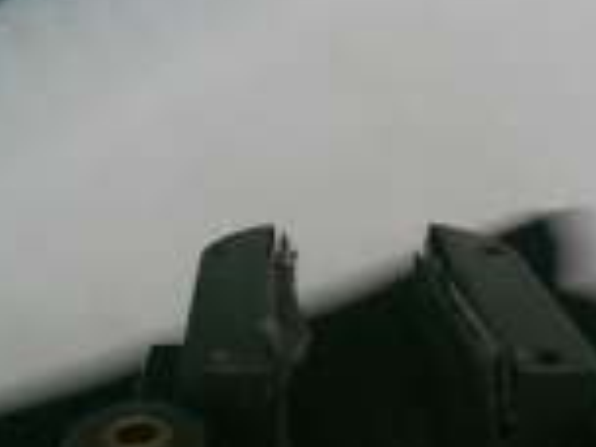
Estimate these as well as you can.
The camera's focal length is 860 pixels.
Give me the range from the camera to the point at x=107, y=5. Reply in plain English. About 254 mm from the camera.
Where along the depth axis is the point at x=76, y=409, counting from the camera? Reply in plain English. 195 mm or so.
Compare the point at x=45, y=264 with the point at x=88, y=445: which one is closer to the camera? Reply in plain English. The point at x=88, y=445 is closer.
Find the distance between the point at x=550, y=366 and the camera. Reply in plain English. It's roughly 78 mm from the lens.
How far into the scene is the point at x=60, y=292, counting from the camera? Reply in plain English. The depth is 209 mm.
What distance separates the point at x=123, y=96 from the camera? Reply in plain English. Looks like 238 mm.
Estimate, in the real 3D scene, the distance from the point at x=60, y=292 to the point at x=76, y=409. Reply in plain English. Roughly 31 mm.
